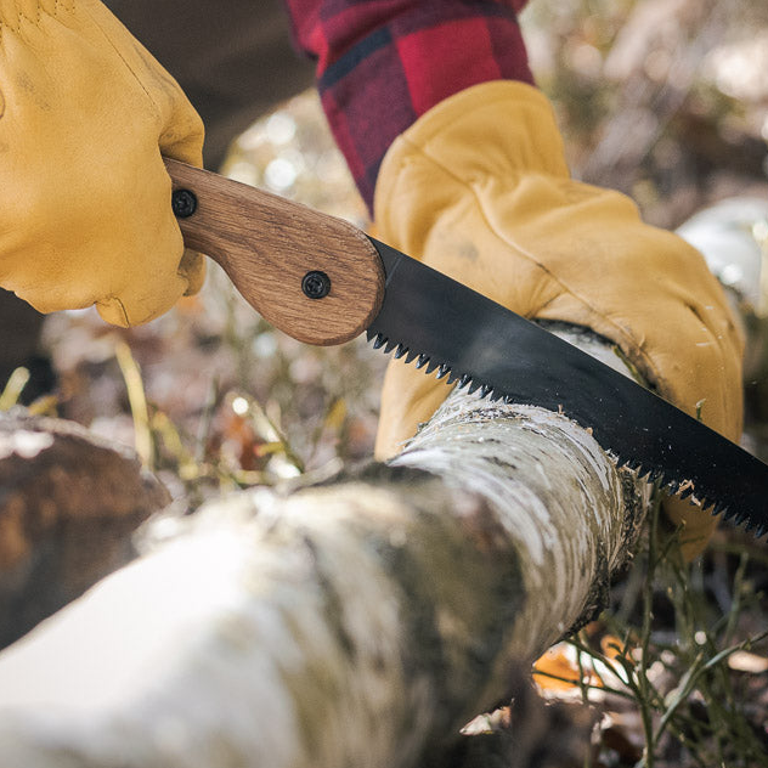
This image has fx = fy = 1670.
The depth of the wooden saw handle seen at (205, 208) is 60 centimetres.
To fit around the yellow leather glove seen at (551, 259), the fingers should spread 13 centimetres.
